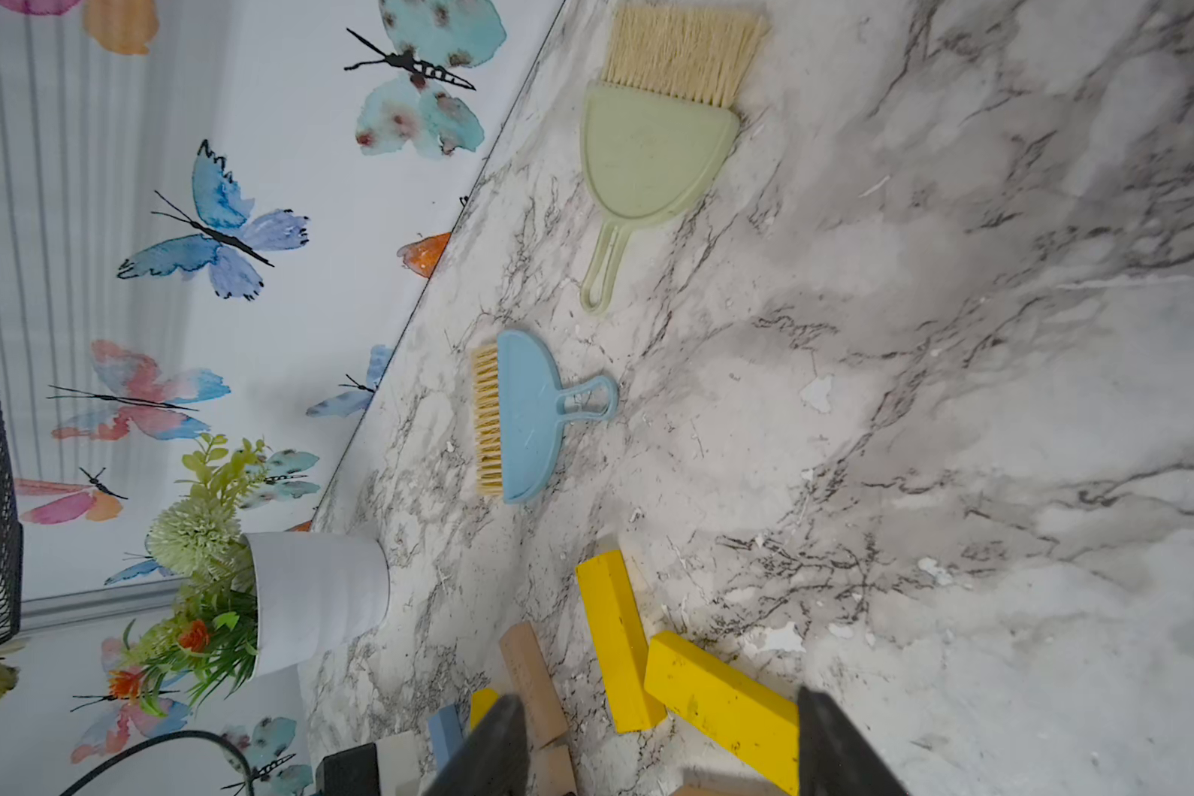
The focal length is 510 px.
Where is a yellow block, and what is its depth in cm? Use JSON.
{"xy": [731, 706], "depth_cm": 23.9}
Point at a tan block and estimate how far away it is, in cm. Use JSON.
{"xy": [526, 665], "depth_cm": 34.8}
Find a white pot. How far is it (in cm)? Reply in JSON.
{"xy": [321, 575], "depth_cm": 48.0}
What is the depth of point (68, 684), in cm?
66.2
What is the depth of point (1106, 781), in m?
0.162
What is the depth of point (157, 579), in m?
0.747
